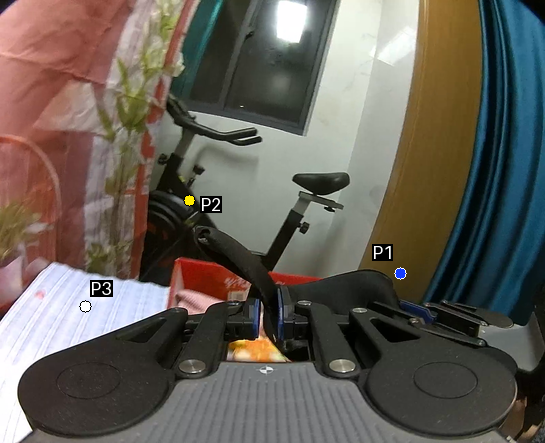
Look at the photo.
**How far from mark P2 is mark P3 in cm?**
74.7cm.

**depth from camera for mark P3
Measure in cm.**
38.2cm.

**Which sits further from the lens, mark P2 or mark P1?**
Mark P2.

